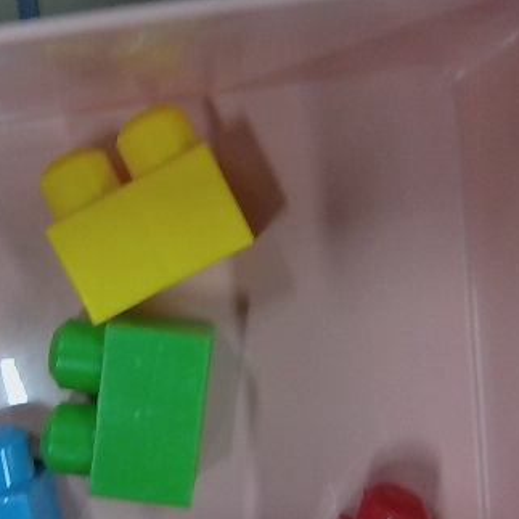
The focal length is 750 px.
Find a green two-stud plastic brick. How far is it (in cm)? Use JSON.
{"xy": [143, 367], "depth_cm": 25.8}
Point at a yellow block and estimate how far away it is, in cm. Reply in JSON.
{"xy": [140, 237], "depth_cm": 25.1}
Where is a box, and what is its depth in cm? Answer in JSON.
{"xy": [407, 126], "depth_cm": 27.1}
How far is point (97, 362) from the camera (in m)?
0.261
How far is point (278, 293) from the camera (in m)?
0.284
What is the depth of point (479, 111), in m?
0.252
